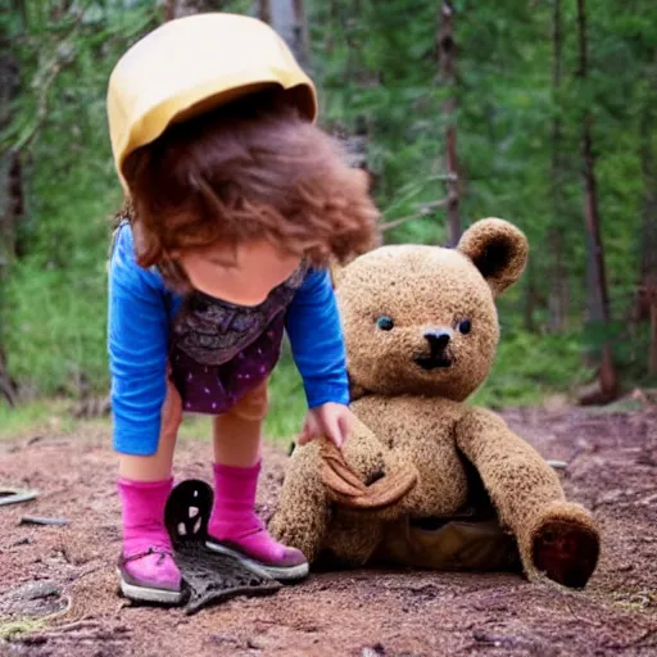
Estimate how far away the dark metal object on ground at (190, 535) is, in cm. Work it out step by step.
Edge pixels: (189, 478), (222, 600)
Real size ≈ 29.5 cm
Apparent size = √((222 - 189)² + (600 - 478)²) = 126 px
Focal length ≈ 970 px
Depth = focal length · real size / apparent size = 970 · 29.5 / 126 = 227.1 cm
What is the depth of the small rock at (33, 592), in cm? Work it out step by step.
Edge pixels: (12, 595), (59, 586)
Real size ≈ 10.9 cm
Apparent size = √((59 - 12)² + (595 - 586)²) = 48 px
Depth = focal length · real size / apparent size = 970 · 10.9 / 48 = 220.3 cm
